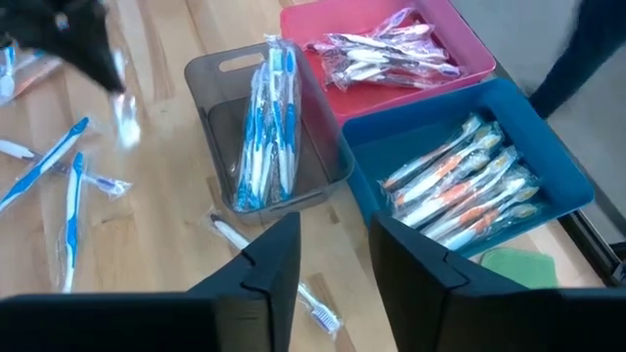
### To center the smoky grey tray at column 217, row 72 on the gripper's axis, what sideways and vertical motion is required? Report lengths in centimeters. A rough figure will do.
left: 12 cm; up: 3 cm

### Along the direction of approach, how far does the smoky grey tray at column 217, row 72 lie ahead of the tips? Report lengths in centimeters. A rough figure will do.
30 cm

